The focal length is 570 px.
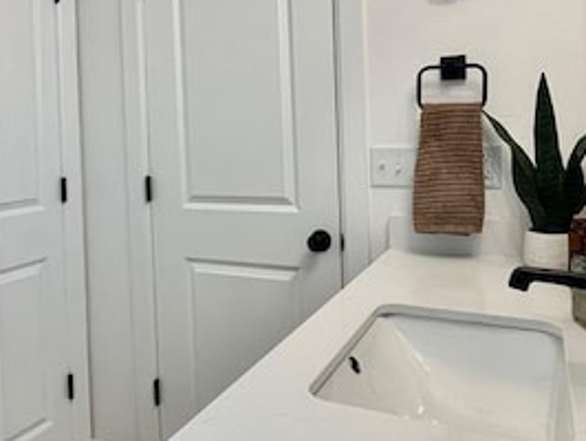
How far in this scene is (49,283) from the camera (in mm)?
2078

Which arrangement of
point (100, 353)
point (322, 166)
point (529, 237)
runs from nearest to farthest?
point (529, 237), point (322, 166), point (100, 353)

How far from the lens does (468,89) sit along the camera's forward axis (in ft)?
5.35

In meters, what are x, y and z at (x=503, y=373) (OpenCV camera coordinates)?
(0.38, 0.27, 1.15)

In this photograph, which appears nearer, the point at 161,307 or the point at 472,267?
the point at 472,267

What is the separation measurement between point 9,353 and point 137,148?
0.84m

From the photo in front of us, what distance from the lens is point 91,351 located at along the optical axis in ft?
7.48

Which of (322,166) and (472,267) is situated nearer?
(472,267)

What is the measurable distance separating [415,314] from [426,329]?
4 cm

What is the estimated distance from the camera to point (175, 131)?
200cm

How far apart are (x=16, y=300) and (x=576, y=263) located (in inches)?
67.5

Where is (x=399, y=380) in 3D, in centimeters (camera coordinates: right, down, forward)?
(19, 29, 115)

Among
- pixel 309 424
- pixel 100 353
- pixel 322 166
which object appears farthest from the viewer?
pixel 100 353

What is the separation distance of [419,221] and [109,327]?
1.30 m

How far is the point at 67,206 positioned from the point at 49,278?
0.28 meters

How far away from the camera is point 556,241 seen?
1.42 m

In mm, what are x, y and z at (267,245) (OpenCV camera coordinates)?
(-98, 73, 1944)

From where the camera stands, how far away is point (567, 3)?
4.94 ft

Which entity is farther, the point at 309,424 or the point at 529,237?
the point at 529,237

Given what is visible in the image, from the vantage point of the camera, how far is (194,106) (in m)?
1.97

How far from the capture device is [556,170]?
1432 mm

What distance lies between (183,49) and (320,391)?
1422 mm

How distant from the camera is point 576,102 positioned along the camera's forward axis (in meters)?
1.53
